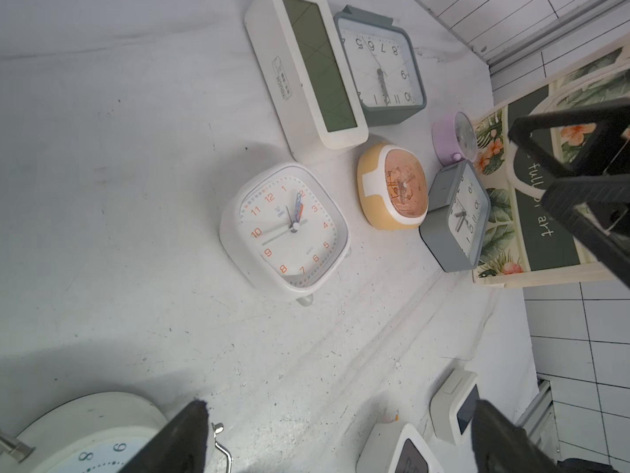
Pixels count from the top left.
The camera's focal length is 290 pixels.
Query: Give me the depth of point (x=110, y=373). Report lengths in cm. No need to be exact. Write numbers in words.
Result: Eighteen centimetres
Query: Give me the range from the camera to point (x=504, y=326). Report lengths in cm. No need to be exact. Write numbers in words.
Result: Fifty-four centimetres
Query: How far does point (x=504, y=326) sit from point (x=110, y=373), in cm? No need to be exact. Write numbers in words.
Result: Sixty centimetres
Query: Tell me the distance between the camera and point (x=87, y=235). Report lengths in cm. No need to be exact. Write numbers in words.
Result: Nineteen centimetres
Query: what is distance of point (x=218, y=272) to the camera
Report lengths in cm. No need to be exact. Write numbers in words.
Result: Twenty-three centimetres
Query: is the camera less than 9 centimetres away from point (x=16, y=283)
True or false?
Result: False
Query: Can you tell if point (x=488, y=260) is more than 30 centimetres away from the camera? True or false?
Result: True
Query: Compute the depth of point (x=154, y=296) in camera coordinates. Report lengths in cm. No need to be exact. Write numbers in words.
Result: Twenty centimetres
